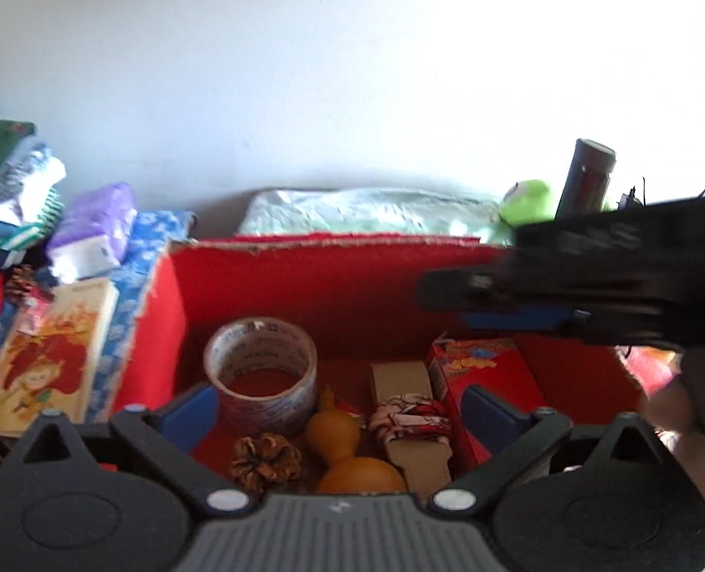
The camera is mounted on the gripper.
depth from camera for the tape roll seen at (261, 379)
It's 32.3 cm away.

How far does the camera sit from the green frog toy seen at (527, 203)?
That's 53.0 cm.

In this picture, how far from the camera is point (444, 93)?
56.8 cm.

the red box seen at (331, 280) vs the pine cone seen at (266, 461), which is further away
The farther one is the red box.

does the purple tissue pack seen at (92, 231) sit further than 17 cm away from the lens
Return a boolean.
true

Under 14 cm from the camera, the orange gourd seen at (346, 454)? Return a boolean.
false

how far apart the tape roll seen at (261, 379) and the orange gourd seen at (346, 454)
Somewhere around 11.6 cm.

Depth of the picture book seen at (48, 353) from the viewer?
It's 30.3 cm away.

